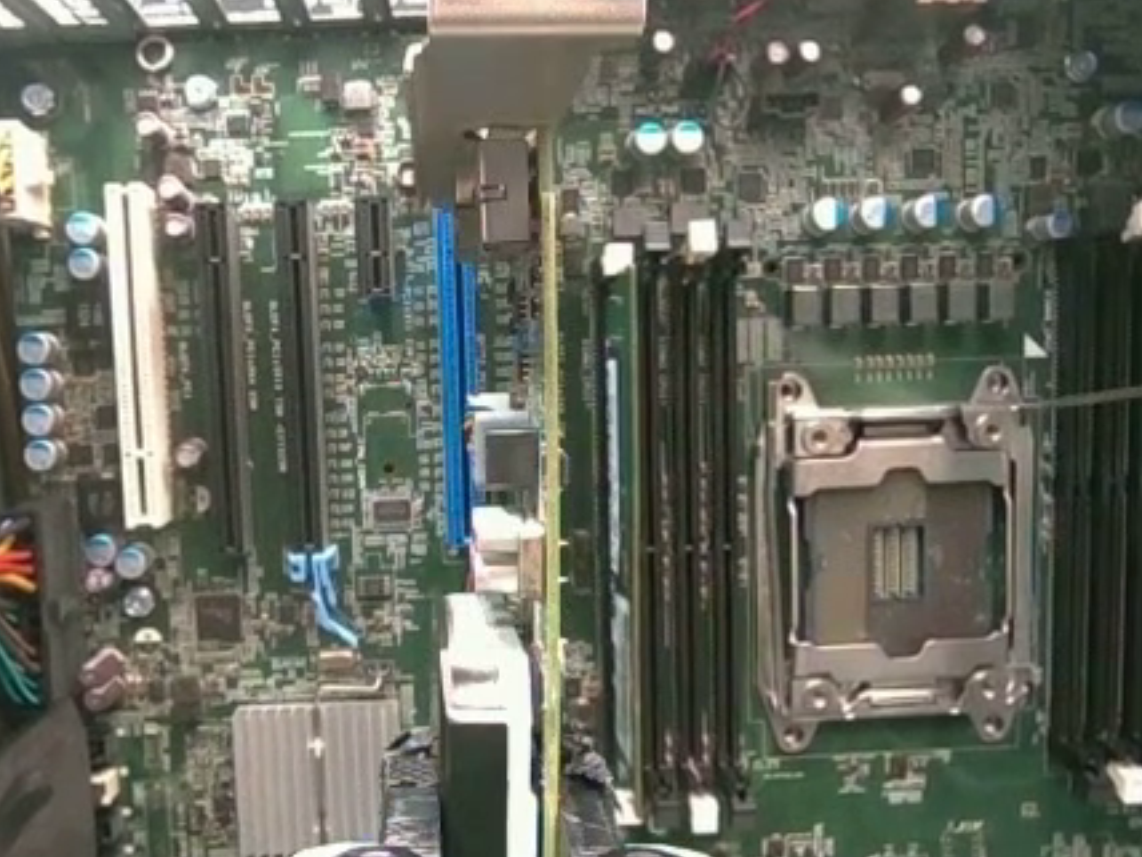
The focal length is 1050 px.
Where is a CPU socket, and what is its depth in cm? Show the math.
Location: (897, 527)
Edge pixels: (892, 410), (901, 717)
Apparent span = sqrt((901 - 892)^2 + (717 - 410)^2) = 307 px
Physical span ≈ 8.3 cm
Distance from the camera = focal length * physical span / apparent span = 1050 * 8.3 / 307 = 28.4 cm
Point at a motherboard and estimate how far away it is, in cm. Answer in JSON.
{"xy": [889, 249], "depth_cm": 27.5}
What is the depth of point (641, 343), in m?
0.27
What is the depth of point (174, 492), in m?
0.28
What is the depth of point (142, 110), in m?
0.27
